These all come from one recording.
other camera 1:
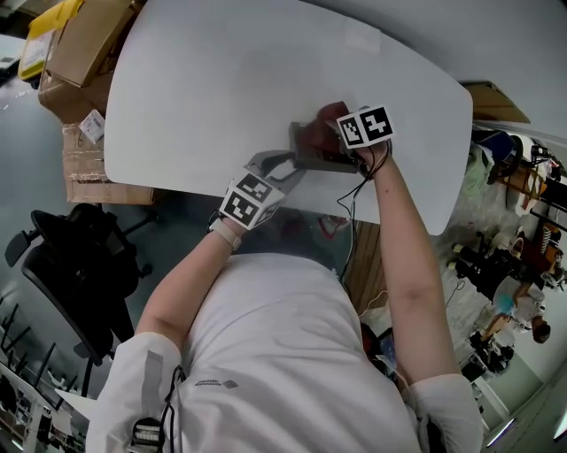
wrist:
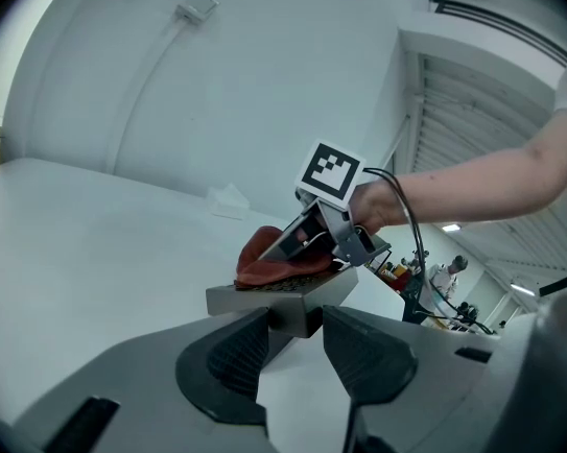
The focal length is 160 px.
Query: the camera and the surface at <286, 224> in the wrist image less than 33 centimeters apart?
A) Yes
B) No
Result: B
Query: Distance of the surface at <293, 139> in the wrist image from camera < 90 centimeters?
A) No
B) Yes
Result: B
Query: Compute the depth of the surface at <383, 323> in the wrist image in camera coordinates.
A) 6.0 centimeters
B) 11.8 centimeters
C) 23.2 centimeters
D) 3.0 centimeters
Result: A
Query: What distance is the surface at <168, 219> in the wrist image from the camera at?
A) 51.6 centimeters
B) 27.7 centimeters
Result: B
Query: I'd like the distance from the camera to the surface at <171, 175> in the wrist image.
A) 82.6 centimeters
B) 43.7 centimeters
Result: B
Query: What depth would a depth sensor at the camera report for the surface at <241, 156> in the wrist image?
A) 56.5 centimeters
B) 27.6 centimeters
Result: A
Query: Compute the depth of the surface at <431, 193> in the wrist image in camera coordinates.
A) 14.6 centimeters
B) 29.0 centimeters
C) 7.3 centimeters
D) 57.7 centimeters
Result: A
